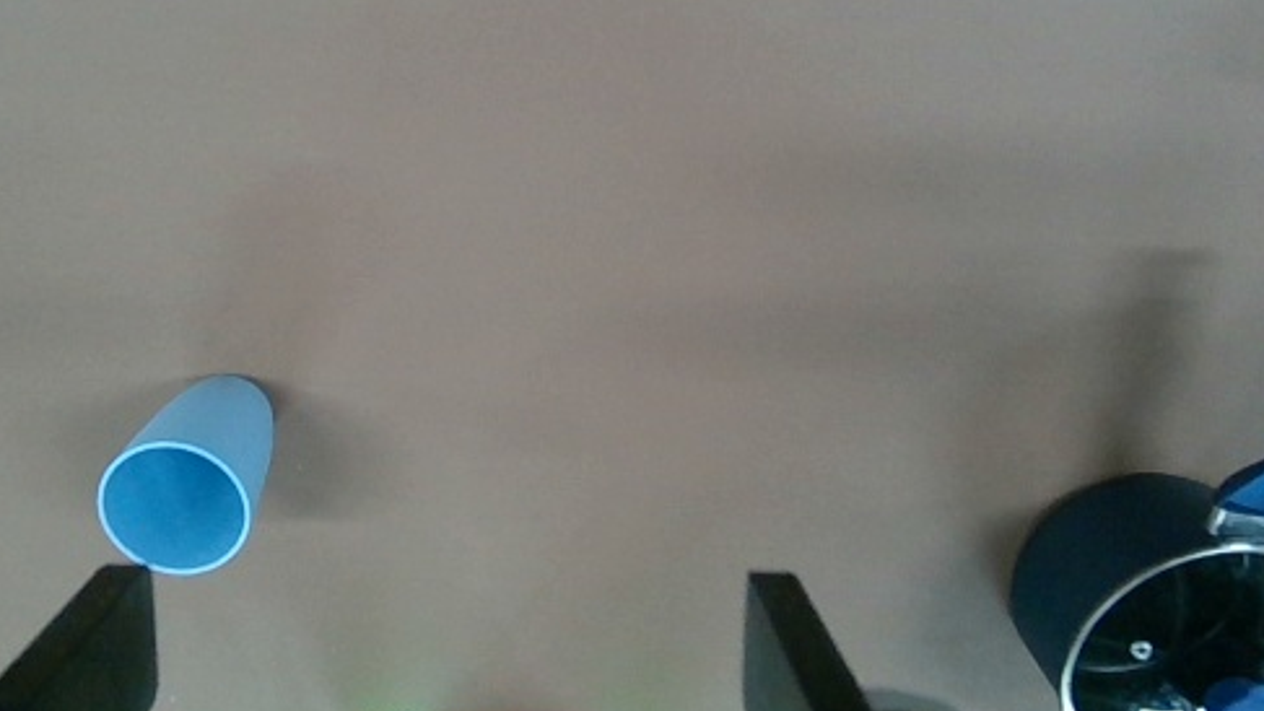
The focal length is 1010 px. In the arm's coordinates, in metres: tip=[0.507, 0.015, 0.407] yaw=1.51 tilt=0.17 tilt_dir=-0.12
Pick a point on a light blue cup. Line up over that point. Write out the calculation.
Light blue cup: at (182, 491)
Where the gripper would land: (505, 128)
Offset right in the picture ≈ -0.184 m
Offset up in the picture ≈ -0.196 m
Picture right, in the arm's axes = (cos(yaw), sin(yaw)) = (cos(1.51), sin(1.51)) = (0.061, 0.998)
Picture up, in the arm's axes = (-sin(yaw), cos(yaw)) = (-0.998, 0.061)
Move = offset right · picture right + offset up · picture up = -0.184 · (0.061, 0.998) + (-0.196) · (-0.998, 0.061) = (0.184, -0.196) m
New position = tip + move = (0.507, 0.015) + (0.184, -0.196) = (0.691, -0.181) m
Length of the move = √(0.184² + (-0.196)²) = 0.269 m
Lined up before the move (within 0.02 m)? 0.269 ≥ 0.02, so no
